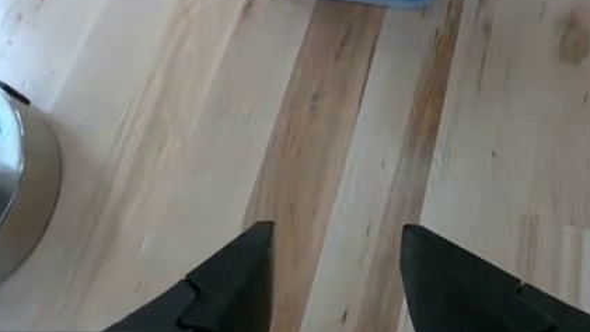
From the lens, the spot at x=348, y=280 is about 0.222 m away.
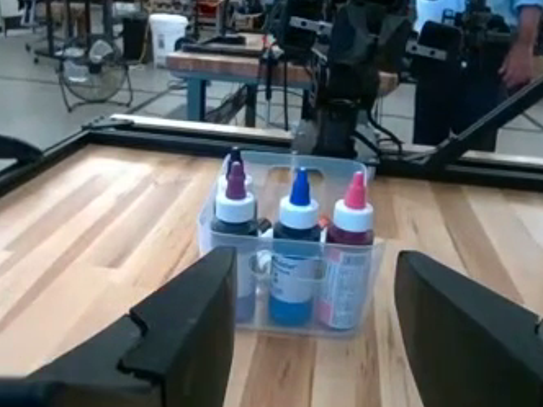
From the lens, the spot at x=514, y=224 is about 0.583 m away.
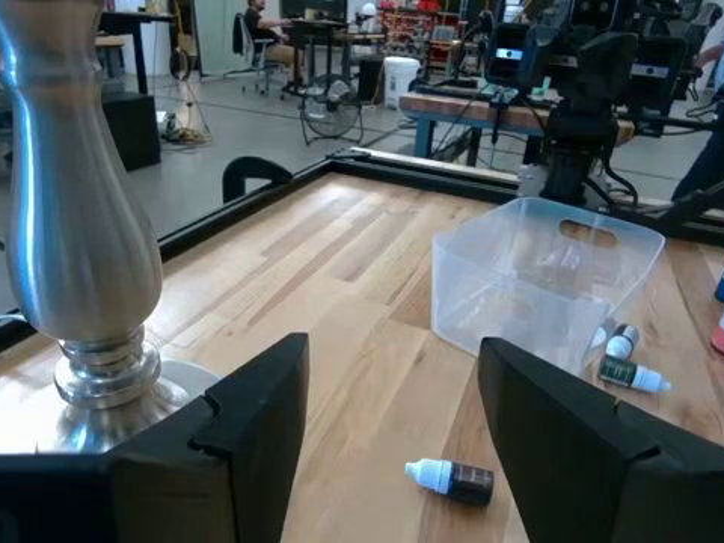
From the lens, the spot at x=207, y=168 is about 3.409 m away.
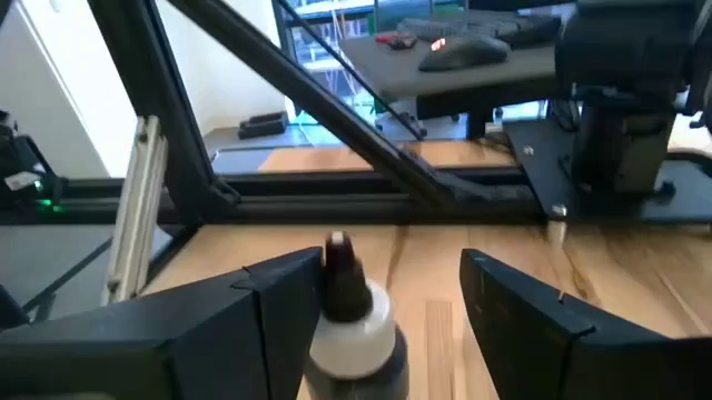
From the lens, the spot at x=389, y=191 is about 0.327 m away.
